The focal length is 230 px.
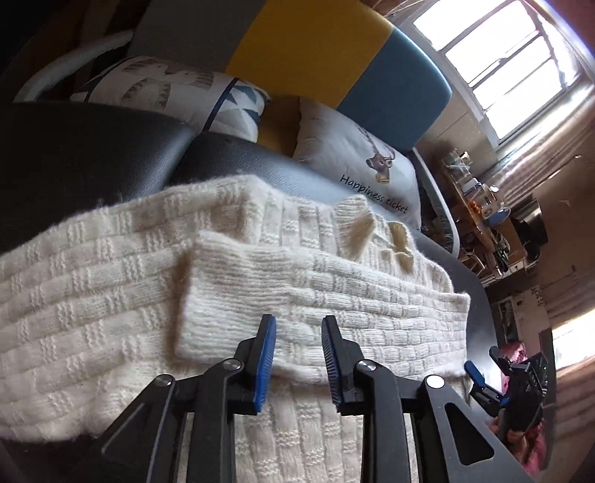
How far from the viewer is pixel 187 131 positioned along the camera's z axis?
19.9cm

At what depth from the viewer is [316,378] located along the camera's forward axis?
5.36 inches

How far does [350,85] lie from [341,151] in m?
0.282

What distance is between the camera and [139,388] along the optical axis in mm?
78

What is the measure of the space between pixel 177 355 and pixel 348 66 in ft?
2.646

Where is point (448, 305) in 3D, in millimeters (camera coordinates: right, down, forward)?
(232, 71, 292)

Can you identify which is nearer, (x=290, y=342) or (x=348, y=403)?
(x=348, y=403)

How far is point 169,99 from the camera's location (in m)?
0.330

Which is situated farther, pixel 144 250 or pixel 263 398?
pixel 144 250

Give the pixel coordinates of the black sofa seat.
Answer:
[93, 149]

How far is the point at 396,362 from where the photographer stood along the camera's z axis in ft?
0.612

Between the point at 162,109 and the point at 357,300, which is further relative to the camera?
the point at 162,109

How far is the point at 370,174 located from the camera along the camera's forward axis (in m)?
0.597

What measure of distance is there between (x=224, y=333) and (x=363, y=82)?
2.640 feet

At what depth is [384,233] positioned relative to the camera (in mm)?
275

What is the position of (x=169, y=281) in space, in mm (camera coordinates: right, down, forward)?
(-74, 13, 118)

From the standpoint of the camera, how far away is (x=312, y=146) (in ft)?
1.748

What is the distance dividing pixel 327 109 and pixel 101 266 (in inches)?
27.39
